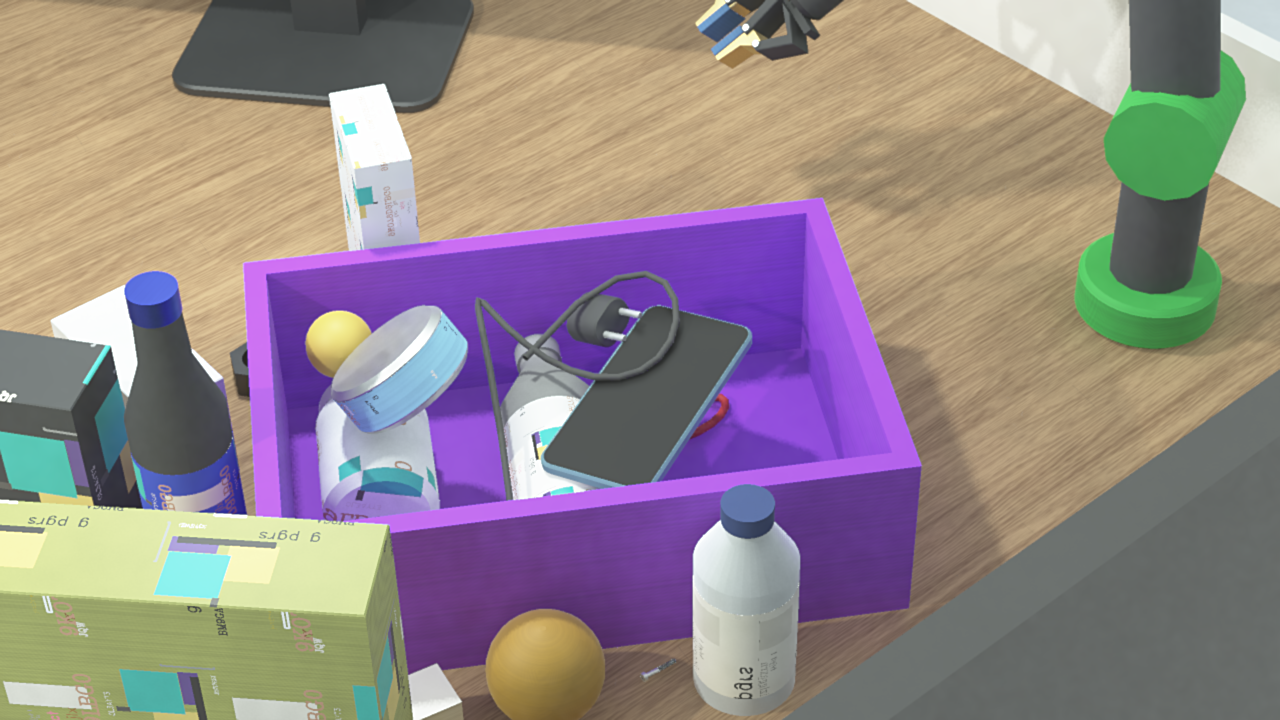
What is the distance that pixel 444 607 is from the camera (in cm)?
134.0

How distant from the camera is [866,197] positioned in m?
1.720

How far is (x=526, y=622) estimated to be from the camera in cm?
131.2

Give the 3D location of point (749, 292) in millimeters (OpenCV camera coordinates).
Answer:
(73, -45, 1546)

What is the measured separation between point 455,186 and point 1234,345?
581mm

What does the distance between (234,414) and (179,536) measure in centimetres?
47.6

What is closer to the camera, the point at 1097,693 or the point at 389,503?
the point at 1097,693

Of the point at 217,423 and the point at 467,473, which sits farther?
the point at 467,473

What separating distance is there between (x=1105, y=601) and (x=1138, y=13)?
81.4 cm

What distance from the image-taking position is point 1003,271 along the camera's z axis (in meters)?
1.651

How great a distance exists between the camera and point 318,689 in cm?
107.6

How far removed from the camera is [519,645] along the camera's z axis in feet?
4.271

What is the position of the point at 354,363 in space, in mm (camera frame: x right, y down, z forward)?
(-175, 2, 1415)

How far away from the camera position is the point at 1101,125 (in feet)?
5.854

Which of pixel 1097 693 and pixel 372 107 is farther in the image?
pixel 372 107

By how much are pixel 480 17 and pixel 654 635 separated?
709 millimetres

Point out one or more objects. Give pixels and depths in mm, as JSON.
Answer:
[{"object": "bottle", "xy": [745, 607], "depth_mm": 1284}]

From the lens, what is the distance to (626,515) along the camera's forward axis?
1.315 meters
